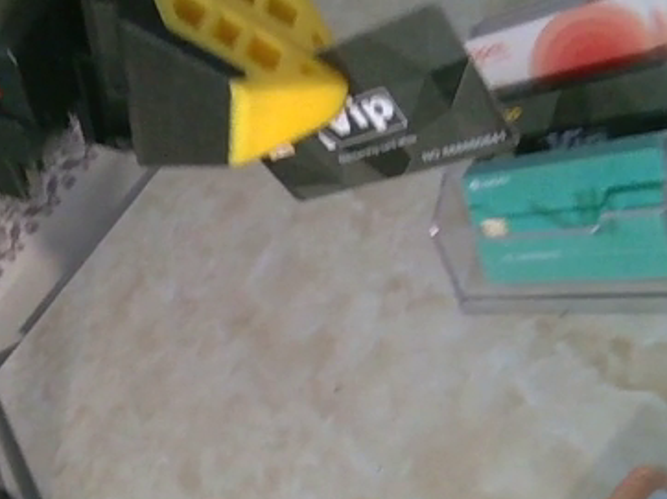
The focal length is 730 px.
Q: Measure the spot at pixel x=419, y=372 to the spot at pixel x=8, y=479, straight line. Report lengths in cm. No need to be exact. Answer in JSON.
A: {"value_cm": 36}
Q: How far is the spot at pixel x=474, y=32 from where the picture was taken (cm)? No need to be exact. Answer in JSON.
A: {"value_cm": 37}
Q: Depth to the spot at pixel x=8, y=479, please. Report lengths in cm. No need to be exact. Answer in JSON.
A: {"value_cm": 53}
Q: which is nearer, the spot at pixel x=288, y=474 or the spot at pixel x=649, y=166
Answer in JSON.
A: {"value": "spot at pixel x=649, y=166"}
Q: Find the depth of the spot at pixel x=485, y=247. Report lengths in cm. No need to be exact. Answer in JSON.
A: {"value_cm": 36}
